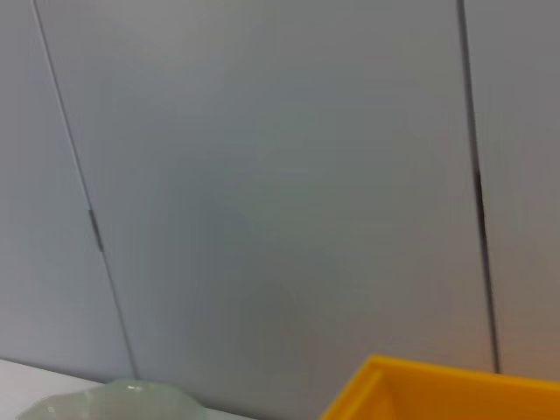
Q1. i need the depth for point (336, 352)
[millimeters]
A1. 459 mm

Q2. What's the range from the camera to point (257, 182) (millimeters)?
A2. 446 mm

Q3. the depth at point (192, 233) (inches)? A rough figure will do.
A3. 20 in

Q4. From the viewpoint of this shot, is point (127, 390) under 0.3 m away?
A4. no

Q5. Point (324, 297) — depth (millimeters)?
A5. 448 mm

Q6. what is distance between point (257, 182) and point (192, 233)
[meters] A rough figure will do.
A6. 0.10 m

